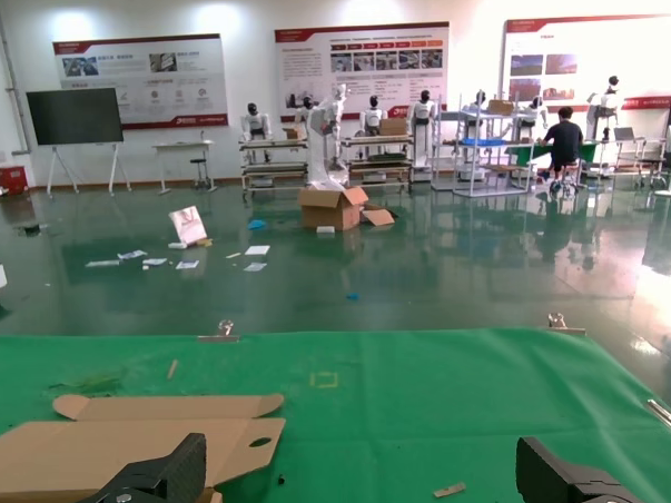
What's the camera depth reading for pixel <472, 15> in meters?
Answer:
6.64m
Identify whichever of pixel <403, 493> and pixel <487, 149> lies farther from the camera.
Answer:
Pixel <487, 149>
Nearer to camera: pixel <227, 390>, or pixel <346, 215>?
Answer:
Pixel <227, 390>
